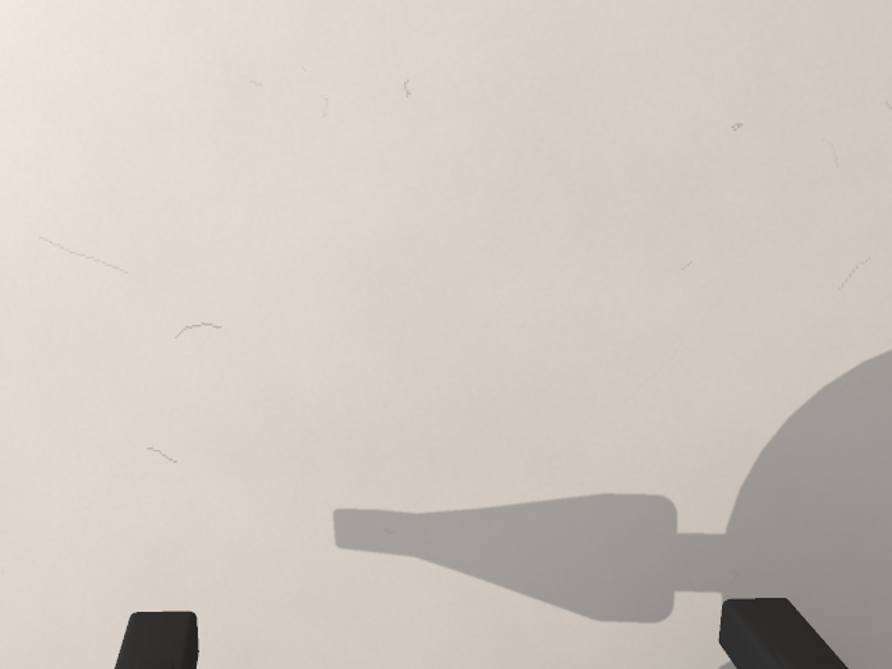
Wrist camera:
Prompt: Give the distance from the end effector fingertips to the surface at (510, 340).
Options: 4.6 cm | 2.6 cm
Response: 4.6 cm

Prompt: How far is the surface at (326, 367) from the end of the gripper fingers?
Options: 1.0 cm | 2.1 cm | 0.4 cm | 4.7 cm
Response: 4.7 cm

